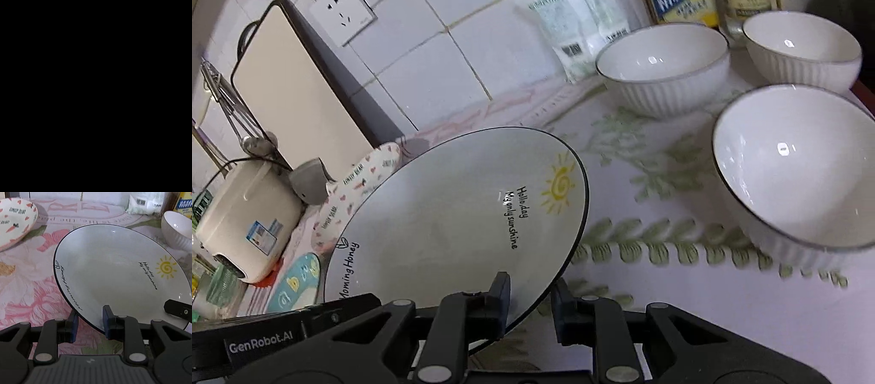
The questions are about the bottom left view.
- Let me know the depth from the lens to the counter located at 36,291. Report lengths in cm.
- 23.7 centimeters
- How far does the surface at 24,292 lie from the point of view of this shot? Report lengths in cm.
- 23.3 centimeters
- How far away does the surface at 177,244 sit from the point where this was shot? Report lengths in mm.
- 315 millimeters
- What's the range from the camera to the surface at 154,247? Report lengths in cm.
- 25.0 centimeters
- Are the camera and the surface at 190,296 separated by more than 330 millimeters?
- nope
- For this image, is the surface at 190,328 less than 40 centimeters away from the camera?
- yep
